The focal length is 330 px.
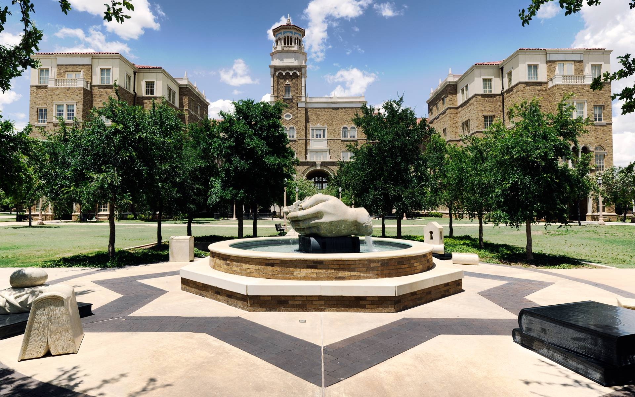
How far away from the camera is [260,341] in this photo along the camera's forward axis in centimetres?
525

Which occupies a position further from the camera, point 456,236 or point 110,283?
point 456,236

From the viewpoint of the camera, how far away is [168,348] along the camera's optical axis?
501cm

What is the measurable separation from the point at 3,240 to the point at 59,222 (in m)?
22.8

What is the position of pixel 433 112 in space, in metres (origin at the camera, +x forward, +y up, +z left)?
(63.25, 16.59, -22.44)

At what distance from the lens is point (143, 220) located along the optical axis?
45.1 meters

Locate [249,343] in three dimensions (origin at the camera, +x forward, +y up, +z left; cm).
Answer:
(518, -230, 108)

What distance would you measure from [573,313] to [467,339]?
1550 millimetres

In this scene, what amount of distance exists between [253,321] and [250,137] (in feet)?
47.3

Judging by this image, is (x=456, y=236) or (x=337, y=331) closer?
(x=337, y=331)

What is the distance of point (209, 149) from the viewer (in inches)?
802

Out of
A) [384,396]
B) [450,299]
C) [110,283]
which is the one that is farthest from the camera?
[110,283]

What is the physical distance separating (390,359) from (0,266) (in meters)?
15.1

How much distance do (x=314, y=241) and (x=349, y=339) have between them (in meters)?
4.07

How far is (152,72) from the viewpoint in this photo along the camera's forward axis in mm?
50031

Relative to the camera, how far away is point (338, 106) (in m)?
60.6

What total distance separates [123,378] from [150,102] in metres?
52.8

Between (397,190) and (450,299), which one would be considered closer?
(450,299)

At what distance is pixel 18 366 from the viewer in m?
4.45

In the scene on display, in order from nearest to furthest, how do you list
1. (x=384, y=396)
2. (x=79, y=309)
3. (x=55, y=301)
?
(x=384, y=396) < (x=55, y=301) < (x=79, y=309)

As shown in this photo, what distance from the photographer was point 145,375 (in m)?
4.20

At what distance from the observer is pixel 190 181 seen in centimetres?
1772

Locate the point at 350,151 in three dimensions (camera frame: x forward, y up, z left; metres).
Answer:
(21.64, 3.11, -2.21)
